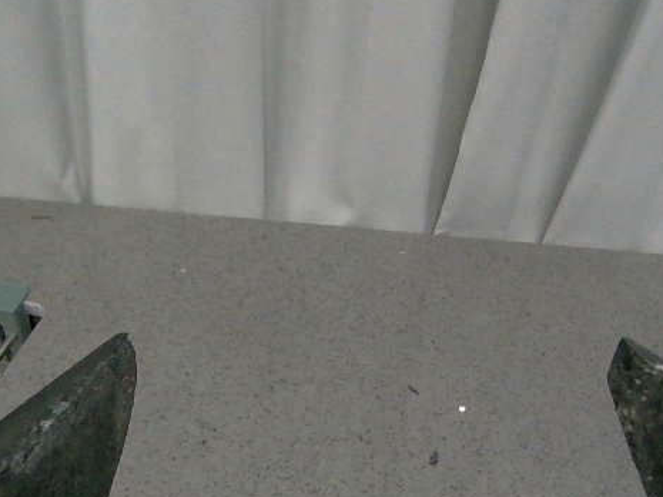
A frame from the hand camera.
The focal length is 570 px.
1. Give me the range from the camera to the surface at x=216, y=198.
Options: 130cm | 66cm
66cm
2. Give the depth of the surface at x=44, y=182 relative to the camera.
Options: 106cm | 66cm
66cm
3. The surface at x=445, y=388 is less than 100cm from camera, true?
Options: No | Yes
Yes
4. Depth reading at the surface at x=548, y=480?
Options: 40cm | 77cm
40cm
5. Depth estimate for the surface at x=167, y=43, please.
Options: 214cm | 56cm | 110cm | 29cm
56cm
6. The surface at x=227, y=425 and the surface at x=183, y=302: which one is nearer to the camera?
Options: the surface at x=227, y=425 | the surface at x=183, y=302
the surface at x=227, y=425
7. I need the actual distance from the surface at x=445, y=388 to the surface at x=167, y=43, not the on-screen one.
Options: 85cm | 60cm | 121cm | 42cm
42cm
